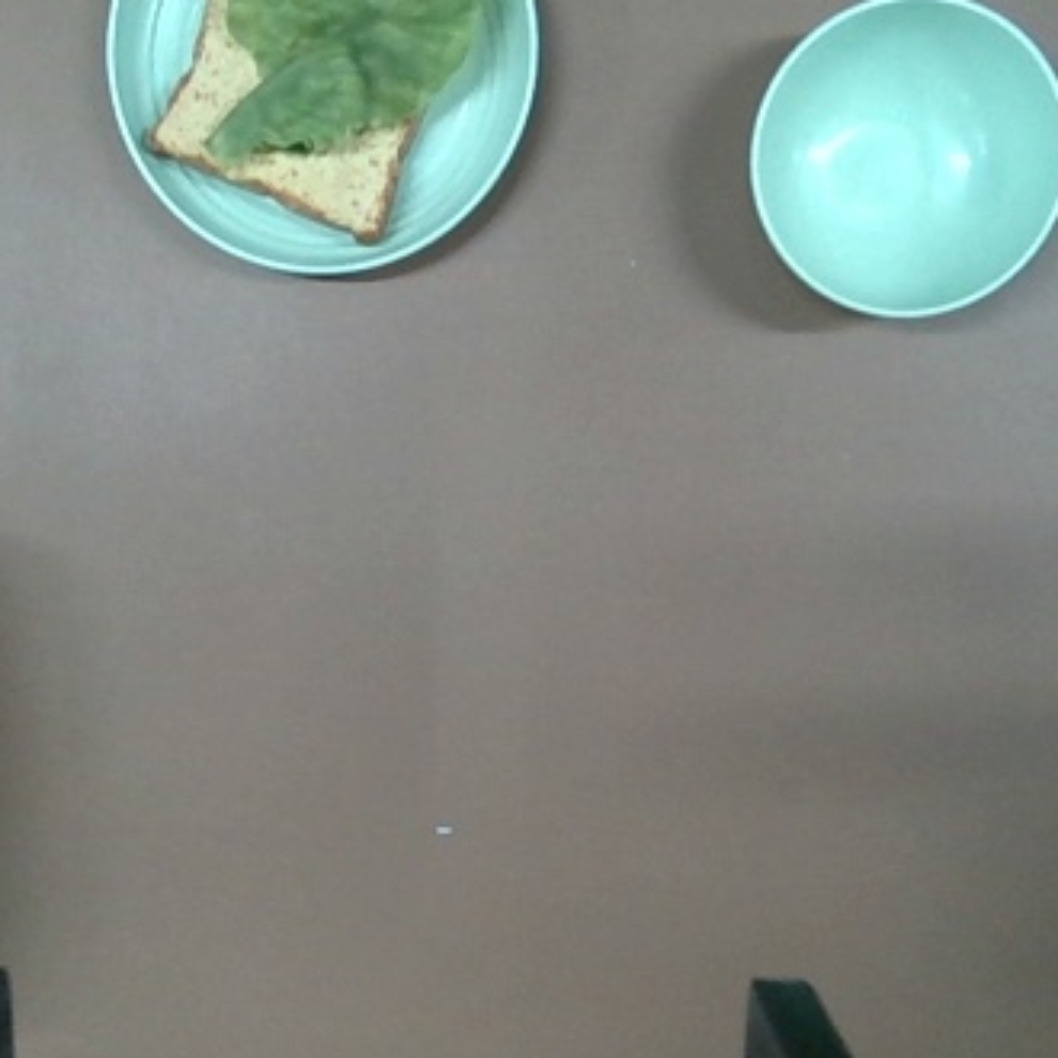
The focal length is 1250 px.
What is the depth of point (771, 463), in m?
0.60
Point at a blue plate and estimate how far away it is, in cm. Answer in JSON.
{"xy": [472, 123], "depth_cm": 57.8}
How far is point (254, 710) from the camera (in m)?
0.63
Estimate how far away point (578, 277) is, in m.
0.59
